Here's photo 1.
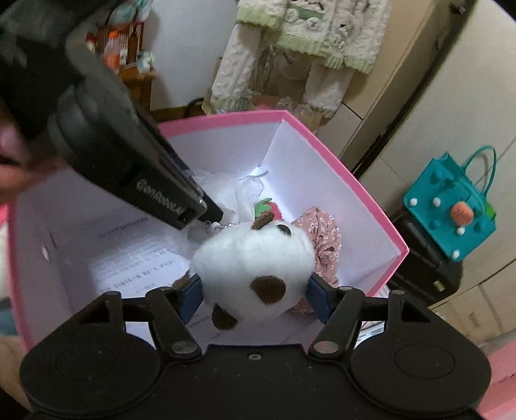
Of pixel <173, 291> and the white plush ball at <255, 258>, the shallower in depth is pixel <173, 291>.
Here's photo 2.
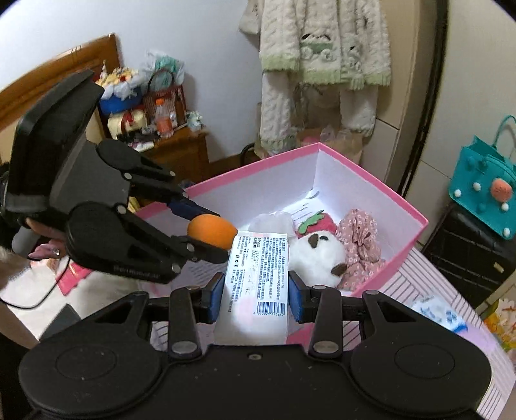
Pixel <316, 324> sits 7 centimetres from the camera.
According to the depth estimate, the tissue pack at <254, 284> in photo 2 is 14 centimetres from the camera.
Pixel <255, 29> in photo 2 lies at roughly 90 centimetres from the camera.
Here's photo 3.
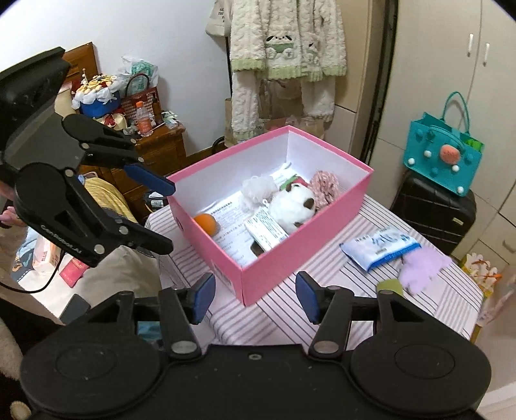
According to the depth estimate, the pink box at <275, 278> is 31 centimetres from the camera.
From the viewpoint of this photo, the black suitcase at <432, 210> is 72 centimetres away.
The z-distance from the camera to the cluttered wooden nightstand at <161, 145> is 100 centimetres.
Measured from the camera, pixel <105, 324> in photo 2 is 6 centimetres away.
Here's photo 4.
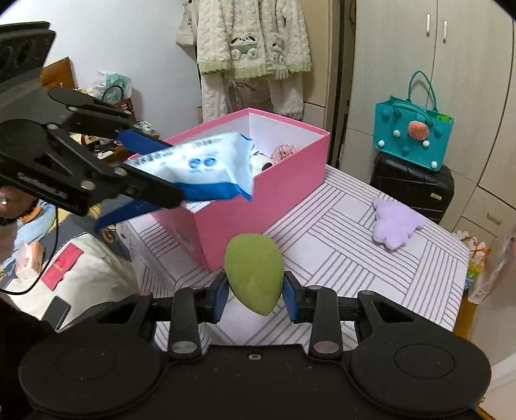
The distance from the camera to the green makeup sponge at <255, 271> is 14 centimetres.
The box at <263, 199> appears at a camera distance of 31 centimetres.
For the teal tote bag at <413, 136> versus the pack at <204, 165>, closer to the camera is the pack.
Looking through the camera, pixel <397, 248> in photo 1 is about 19 centimetres away.
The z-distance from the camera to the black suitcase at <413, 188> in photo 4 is 75 centimetres.
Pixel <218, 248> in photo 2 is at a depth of 21 centimetres.
